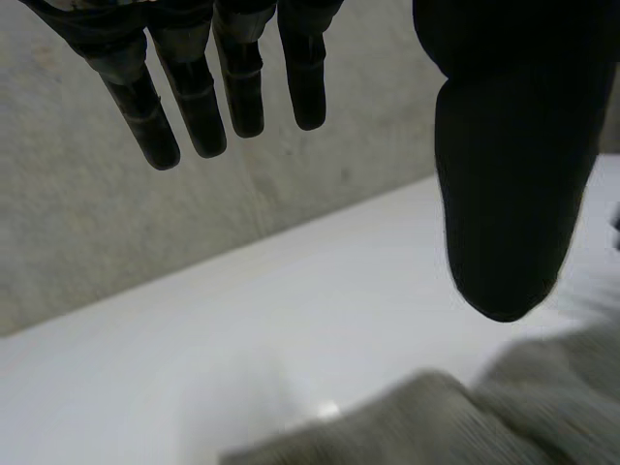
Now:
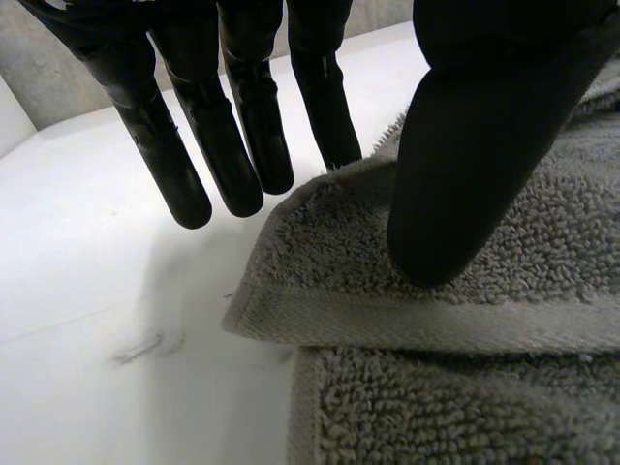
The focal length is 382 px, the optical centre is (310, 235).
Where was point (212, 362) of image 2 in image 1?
out of view
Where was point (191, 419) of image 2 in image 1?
out of view
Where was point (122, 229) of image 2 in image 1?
out of view
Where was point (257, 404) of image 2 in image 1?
out of view
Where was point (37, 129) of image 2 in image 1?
out of view
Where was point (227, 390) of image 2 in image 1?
out of view
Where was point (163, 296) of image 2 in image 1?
out of view
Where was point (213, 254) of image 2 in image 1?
out of view
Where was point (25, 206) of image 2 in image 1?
out of view
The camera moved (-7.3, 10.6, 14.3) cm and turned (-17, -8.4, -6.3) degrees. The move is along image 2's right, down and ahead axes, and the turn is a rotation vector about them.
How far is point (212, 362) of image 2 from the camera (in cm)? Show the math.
Match in image 1: out of view, so can't triangulate
Depth ≈ 12.0 cm
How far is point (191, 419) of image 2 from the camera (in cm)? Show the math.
Match in image 1: out of view, so can't triangulate
Depth ≈ 10.5 cm
